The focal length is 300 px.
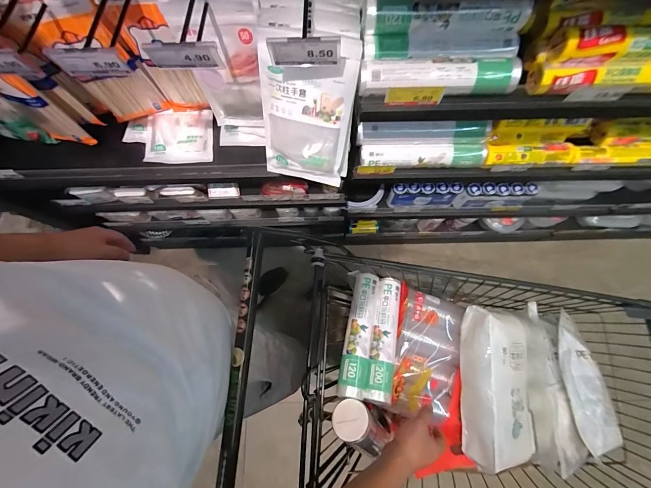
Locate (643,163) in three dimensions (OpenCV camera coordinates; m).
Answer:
(0.784, -0.198, 0.727)

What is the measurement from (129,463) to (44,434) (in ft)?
0.180

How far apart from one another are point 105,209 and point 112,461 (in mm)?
974

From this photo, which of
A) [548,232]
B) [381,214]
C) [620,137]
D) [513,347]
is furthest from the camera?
[548,232]

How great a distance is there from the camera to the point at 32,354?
200mm

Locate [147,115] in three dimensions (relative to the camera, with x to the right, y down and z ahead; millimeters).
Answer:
(-454, -327, 752)

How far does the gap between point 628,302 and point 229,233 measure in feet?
4.027

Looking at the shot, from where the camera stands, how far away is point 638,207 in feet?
3.315

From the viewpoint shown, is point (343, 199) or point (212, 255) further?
point (212, 255)

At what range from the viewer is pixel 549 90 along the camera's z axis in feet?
1.620

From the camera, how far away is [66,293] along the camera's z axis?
25.3cm

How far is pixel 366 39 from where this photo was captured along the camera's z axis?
491 millimetres

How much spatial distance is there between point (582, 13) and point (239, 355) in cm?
77.4

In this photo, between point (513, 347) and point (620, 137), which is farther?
point (620, 137)

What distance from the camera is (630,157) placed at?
0.718 metres

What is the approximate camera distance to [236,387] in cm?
43.3

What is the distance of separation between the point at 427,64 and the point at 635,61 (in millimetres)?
327

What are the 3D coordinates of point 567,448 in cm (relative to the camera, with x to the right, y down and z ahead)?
(50.6, 42.9, 61.8)

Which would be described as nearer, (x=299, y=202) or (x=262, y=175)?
(x=262, y=175)

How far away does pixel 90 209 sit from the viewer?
931 millimetres

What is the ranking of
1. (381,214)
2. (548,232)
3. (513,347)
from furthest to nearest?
(548,232) > (381,214) > (513,347)

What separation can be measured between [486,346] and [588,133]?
612mm

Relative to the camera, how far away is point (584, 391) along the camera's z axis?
63.7 centimetres
